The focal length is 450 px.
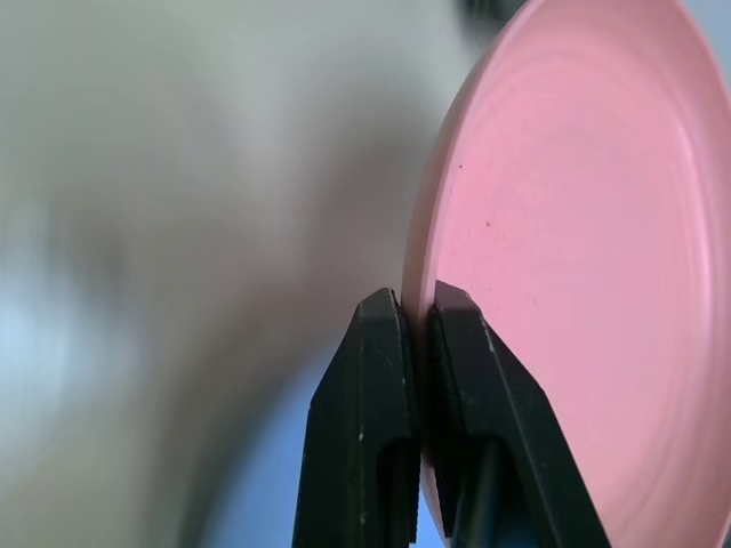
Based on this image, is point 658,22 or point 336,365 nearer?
point 336,365

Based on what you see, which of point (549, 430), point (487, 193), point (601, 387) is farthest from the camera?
point (601, 387)

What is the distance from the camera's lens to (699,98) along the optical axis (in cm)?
17.6

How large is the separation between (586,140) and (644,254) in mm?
59

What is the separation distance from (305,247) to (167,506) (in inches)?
4.40

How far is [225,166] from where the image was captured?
18.4cm

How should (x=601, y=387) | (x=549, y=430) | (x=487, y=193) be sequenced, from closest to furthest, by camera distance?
(x=549, y=430) → (x=487, y=193) → (x=601, y=387)

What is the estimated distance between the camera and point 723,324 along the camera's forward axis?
0.197 m

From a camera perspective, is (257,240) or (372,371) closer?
(372,371)

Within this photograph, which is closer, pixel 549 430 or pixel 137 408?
pixel 549 430

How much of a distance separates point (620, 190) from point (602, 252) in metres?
0.028

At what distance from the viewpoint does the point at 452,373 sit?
0.067m

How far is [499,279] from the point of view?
0.128 meters

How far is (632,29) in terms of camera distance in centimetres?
15.0

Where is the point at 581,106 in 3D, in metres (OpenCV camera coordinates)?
(0.076, -0.056, 0.152)

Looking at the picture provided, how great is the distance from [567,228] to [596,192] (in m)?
0.025

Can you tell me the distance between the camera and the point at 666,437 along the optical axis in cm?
18.1

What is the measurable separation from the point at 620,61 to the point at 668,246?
83 millimetres

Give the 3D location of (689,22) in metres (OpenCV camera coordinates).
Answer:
(0.114, -0.086, 0.154)

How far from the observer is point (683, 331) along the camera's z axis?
0.648ft

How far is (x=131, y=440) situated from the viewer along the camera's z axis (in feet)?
0.461

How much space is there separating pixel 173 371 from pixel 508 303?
113 millimetres

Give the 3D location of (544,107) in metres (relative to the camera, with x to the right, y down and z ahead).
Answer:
(0.058, -0.052, 0.140)
